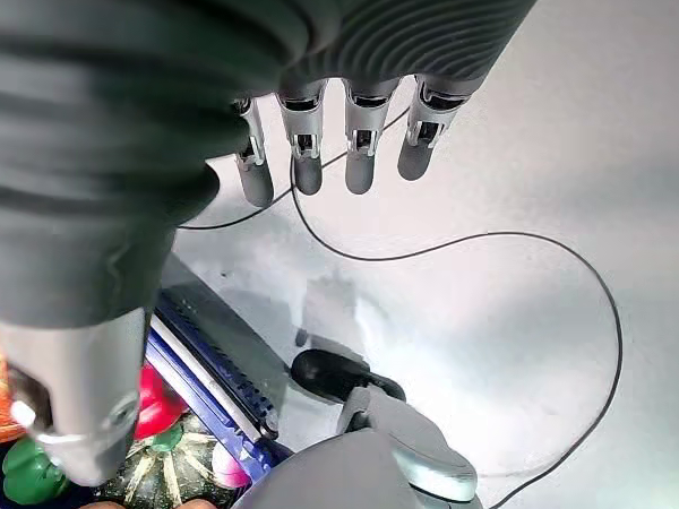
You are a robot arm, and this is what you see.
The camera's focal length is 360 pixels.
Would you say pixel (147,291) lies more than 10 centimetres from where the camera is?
No
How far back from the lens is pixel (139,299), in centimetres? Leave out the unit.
5.8
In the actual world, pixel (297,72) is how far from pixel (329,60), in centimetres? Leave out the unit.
0.8
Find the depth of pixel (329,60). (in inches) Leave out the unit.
3.0
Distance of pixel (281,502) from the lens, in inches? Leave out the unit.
5.5
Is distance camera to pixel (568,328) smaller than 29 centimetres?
No
